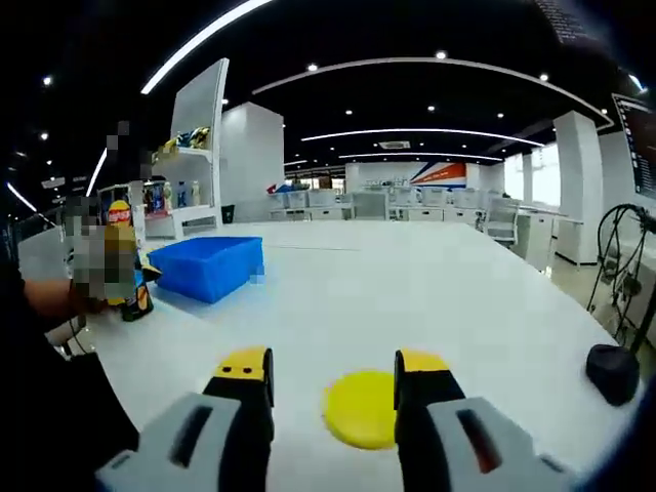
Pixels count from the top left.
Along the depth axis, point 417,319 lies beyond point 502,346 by 3.3 inches.
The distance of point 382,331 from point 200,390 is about 7.8 inches.
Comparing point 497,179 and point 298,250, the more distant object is point 497,179.
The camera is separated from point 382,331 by 8.9 inches.
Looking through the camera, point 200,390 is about 5.1 inches away.
